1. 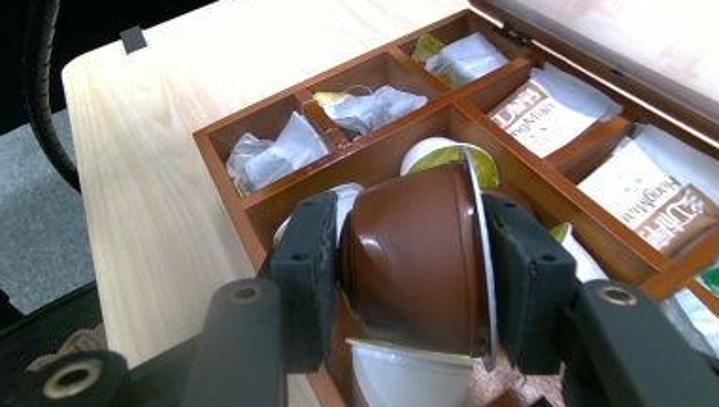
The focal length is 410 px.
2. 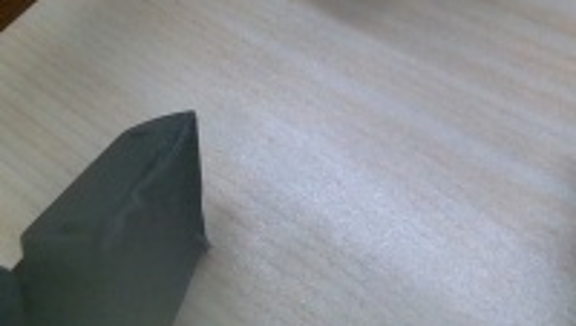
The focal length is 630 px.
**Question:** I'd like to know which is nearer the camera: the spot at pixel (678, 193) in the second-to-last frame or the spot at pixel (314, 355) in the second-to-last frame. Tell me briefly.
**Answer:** Going with the spot at pixel (314, 355) in the second-to-last frame.

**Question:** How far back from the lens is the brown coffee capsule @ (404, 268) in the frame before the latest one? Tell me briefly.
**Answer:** Depth: 0.076 m.

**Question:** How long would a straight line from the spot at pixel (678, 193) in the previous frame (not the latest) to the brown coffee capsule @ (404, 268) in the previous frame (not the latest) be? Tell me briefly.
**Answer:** That's roughly 0.166 m.

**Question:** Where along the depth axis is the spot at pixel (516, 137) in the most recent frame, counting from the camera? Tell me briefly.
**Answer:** I'd estimate 0.111 m.

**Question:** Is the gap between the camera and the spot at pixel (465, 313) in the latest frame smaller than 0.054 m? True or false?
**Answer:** false

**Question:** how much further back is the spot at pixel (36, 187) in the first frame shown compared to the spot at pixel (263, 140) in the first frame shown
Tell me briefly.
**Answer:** The spot at pixel (36, 187) in the first frame shown is 1.041 m farther back.

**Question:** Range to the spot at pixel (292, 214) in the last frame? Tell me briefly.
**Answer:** About 0.111 m from the camera.

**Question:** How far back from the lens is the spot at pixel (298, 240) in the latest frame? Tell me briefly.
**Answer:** 0.109 m from the camera.

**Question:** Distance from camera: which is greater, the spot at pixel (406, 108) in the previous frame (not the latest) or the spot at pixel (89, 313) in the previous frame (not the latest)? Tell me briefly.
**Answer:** I think the spot at pixel (89, 313) in the previous frame (not the latest).

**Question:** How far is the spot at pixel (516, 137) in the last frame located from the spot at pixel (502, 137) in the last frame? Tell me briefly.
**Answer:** About 0.003 m.

